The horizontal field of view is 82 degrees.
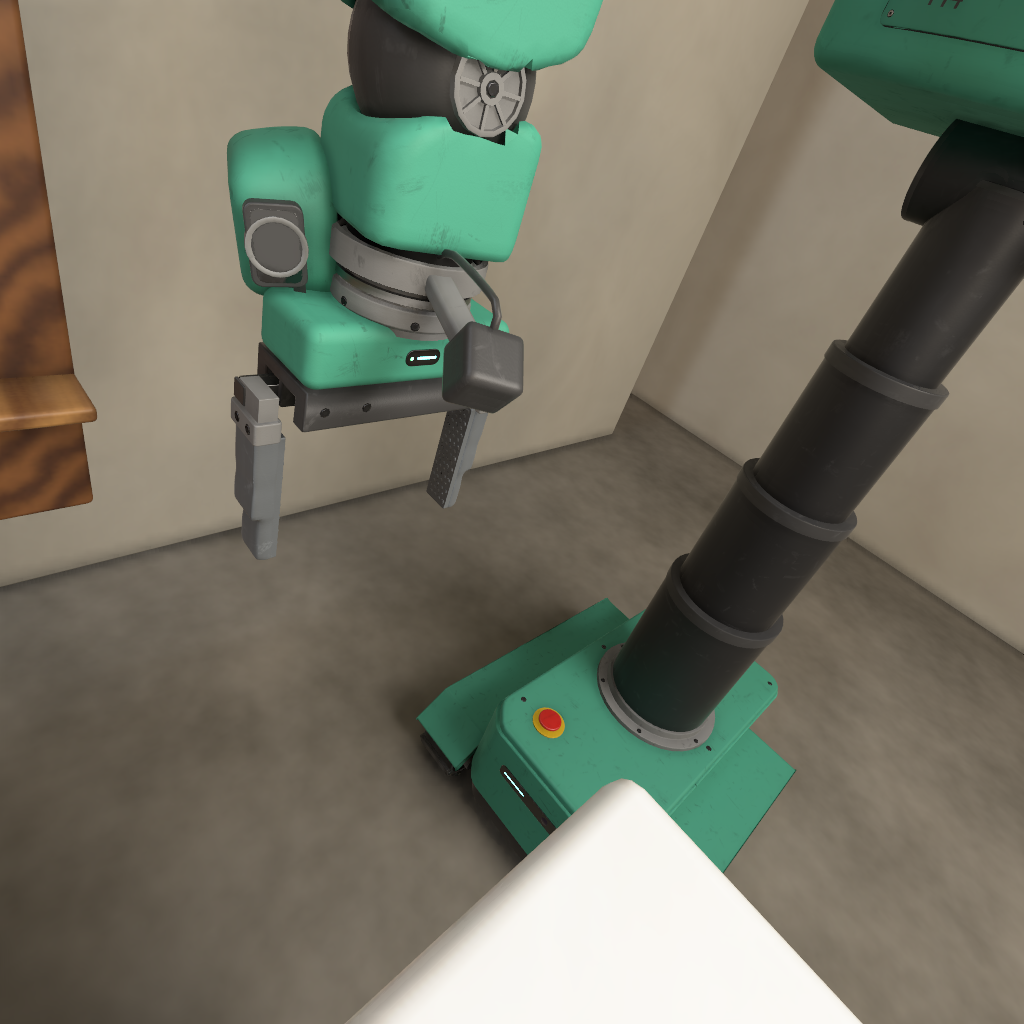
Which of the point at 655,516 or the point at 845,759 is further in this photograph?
the point at 655,516

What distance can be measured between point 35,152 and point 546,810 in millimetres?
803

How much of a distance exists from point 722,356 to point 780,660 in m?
1.271

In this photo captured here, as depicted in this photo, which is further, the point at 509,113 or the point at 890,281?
the point at 890,281

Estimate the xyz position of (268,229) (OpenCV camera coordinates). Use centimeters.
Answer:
(-9.5, -11.0, 22.9)

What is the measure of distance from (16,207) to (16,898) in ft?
2.694

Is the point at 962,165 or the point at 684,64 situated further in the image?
the point at 684,64

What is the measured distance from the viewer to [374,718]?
102.6 cm

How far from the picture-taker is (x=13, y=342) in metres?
0.320

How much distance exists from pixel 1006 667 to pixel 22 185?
2331 mm

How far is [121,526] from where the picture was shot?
3.587 ft

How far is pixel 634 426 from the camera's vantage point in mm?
2334

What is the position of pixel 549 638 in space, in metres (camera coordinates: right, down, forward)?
(0.071, 0.240, 1.116)

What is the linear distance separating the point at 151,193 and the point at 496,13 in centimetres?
84.9

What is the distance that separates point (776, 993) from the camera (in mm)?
188

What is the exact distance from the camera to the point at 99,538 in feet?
3.538

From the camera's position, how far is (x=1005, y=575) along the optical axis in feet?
5.960

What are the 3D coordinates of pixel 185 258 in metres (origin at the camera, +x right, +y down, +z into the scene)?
(-0.495, -0.385, 0.893)

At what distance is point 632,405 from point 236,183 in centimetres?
238.1

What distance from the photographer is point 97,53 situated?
69.8 cm

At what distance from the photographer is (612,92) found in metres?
1.242

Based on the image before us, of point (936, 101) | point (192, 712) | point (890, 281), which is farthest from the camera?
point (192, 712)

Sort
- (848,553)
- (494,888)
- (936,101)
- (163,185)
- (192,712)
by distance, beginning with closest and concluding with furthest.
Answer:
(494,888), (936,101), (163,185), (192,712), (848,553)
